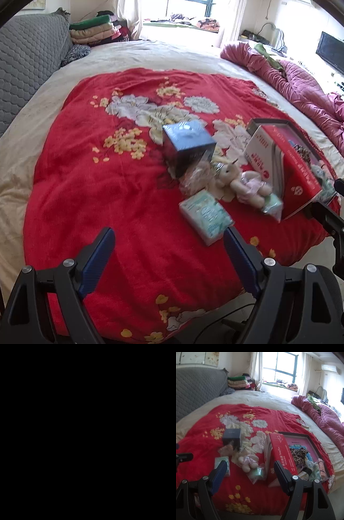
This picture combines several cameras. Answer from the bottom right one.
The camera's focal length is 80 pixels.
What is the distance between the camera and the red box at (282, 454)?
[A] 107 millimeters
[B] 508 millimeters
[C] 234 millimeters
[C]
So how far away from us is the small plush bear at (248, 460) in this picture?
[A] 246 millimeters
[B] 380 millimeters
[A]
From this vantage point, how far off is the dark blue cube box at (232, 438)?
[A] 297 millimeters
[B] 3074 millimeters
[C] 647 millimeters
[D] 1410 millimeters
[A]
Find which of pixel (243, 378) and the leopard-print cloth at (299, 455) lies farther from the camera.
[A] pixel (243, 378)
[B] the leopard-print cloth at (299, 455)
[A]
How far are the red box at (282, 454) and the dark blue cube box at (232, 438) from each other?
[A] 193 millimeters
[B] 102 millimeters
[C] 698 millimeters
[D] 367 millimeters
[A]
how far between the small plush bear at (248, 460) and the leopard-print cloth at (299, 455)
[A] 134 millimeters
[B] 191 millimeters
[B]
